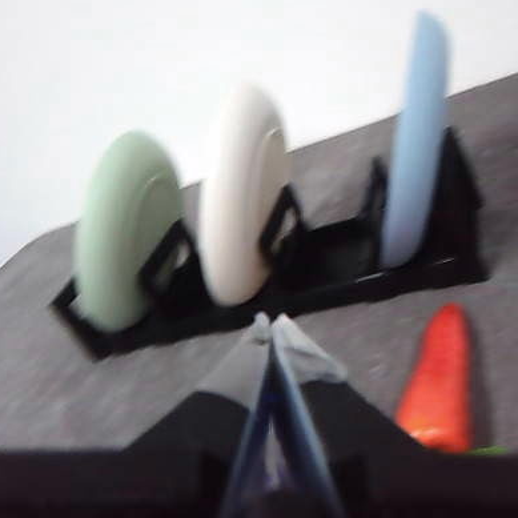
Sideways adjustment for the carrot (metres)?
right by 0.086 meters
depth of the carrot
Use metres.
0.322 meters
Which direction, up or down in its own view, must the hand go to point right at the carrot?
down
